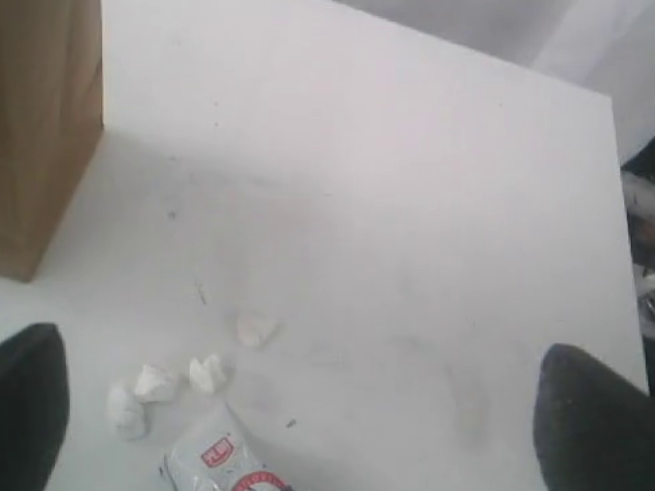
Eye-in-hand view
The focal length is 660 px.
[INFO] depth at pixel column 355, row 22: 66 cm
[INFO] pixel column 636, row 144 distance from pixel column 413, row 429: 51 cm
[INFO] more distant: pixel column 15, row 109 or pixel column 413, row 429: pixel column 413, row 429
